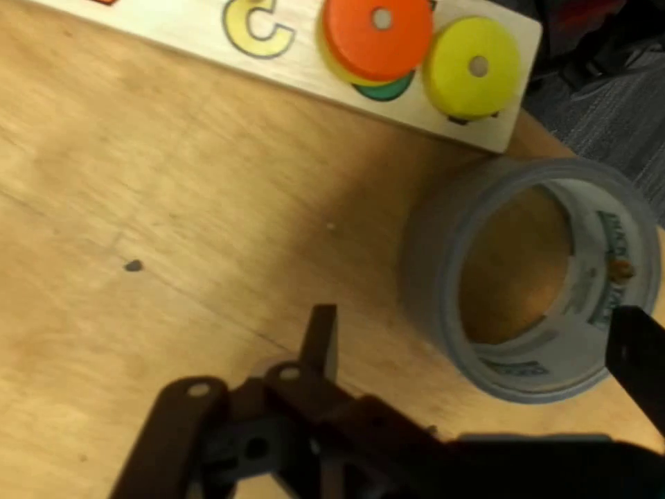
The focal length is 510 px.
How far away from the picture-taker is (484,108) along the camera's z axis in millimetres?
189

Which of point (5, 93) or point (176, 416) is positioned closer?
point (176, 416)

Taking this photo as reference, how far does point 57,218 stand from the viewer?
19.7 centimetres

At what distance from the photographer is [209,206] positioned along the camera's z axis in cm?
20.4

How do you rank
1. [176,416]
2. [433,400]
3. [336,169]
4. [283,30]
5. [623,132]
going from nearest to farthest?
1. [176,416]
2. [283,30]
3. [336,169]
4. [433,400]
5. [623,132]

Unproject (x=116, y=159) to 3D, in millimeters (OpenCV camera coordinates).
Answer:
(-79, -33, 196)

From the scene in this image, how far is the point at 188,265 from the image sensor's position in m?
0.207

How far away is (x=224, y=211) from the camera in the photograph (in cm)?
20.5

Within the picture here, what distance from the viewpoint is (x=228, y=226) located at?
206 mm

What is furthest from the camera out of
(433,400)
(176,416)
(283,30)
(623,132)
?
(623,132)

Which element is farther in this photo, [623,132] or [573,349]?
[623,132]

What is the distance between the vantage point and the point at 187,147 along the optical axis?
19.9 centimetres

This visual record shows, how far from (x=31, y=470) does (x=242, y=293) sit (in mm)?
108

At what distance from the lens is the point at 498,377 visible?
0.607ft

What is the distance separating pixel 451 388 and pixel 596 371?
67 millimetres

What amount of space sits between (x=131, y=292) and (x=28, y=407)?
0.059m

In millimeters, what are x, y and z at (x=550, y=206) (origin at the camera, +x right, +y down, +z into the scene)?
(99, -19, 222)

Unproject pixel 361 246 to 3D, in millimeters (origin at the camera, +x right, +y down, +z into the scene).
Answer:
(12, -1, 215)

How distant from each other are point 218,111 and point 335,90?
1.78 inches

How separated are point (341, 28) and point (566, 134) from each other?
114.0 cm

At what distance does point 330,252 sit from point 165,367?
8.1 centimetres

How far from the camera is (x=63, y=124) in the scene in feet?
0.629

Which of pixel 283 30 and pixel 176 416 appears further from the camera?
pixel 283 30
